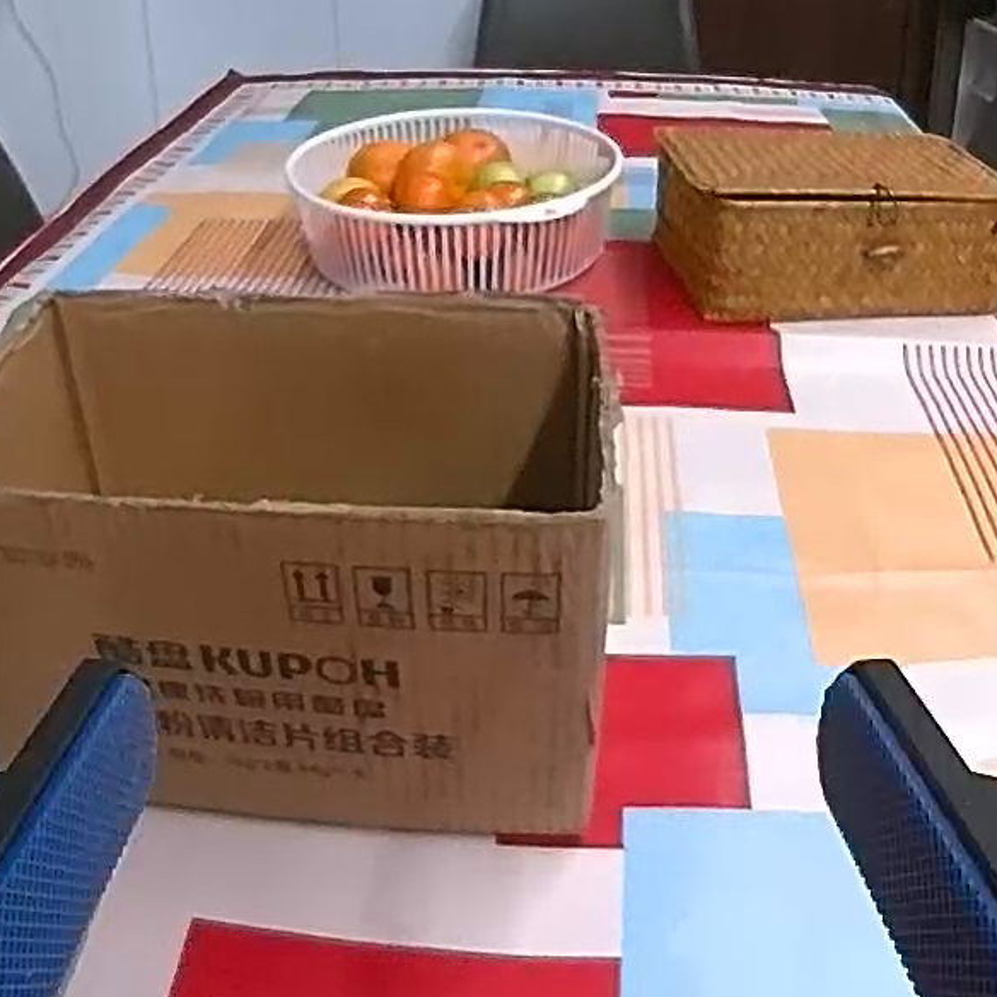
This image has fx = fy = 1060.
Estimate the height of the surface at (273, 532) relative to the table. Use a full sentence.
The surface at (273, 532) is 0.145 m above the table.
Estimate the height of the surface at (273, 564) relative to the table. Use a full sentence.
The surface at (273, 564) is 0.133 m above the table.
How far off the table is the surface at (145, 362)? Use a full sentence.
The surface at (145, 362) is 0.118 m above the table.
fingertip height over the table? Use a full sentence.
The fingertips are 0.232 m off the table.
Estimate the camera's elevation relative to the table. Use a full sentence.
The lens's height over the table is 0.329 m.
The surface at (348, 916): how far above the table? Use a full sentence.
Relative to the table, the height of the surface at (348, 916) is 0.000 m.
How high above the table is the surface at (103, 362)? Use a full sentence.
Measured up from the table, the surface at (103, 362) is at 0.118 m.
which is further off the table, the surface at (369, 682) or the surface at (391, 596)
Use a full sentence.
Of the surface at (369, 682) and the surface at (391, 596), the surface at (391, 596) is higher.
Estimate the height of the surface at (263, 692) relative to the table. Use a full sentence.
Relative to the table, the height of the surface at (263, 692) is 0.078 m.
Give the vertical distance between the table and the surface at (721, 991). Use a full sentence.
Measured up from the table, the surface at (721, 991) is at 0.000 m.
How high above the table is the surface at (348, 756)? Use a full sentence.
Relative to the table, the height of the surface at (348, 756) is 0.048 m.
